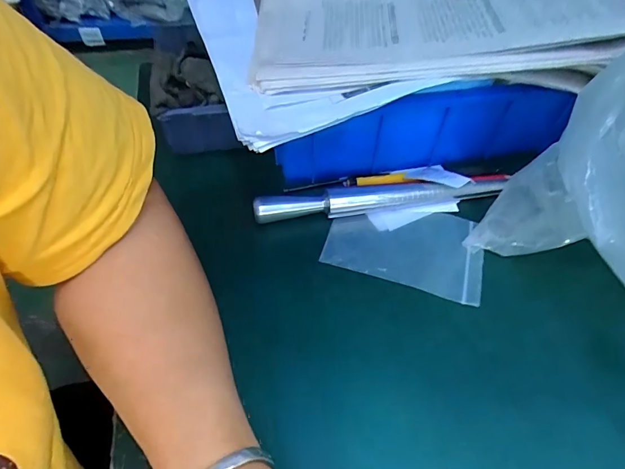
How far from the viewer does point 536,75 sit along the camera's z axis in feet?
0.942

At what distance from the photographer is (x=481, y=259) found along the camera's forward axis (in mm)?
326

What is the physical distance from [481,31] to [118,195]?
0.270 meters

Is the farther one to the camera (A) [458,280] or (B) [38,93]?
(A) [458,280]

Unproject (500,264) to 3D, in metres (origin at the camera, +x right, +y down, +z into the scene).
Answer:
(0.148, 0.023, 0.323)

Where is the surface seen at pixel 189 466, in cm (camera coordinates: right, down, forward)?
(-5.7, 10.7, 18.9)

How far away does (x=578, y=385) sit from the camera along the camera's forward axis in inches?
10.22

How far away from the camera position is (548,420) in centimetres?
25.0

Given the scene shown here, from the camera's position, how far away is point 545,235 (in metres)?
0.304

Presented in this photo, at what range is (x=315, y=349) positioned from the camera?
0.937 feet

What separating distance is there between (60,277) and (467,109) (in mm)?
310

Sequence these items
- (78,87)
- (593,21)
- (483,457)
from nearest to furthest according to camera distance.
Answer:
(78,87) < (483,457) < (593,21)

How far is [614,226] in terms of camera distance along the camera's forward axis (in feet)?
0.717

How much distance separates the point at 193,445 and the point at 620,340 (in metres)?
0.277

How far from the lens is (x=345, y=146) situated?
350 mm

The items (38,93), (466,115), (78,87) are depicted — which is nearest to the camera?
(38,93)

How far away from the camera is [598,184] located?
0.750ft

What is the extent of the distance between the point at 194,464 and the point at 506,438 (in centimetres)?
18.0

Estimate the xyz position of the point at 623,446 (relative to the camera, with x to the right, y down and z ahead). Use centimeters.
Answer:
(18.7, 12.8, 24.6)

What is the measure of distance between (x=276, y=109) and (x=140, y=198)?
111 millimetres

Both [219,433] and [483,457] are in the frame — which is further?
[483,457]

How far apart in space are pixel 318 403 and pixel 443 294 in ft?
0.405

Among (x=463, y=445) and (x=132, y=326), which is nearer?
(x=132, y=326)
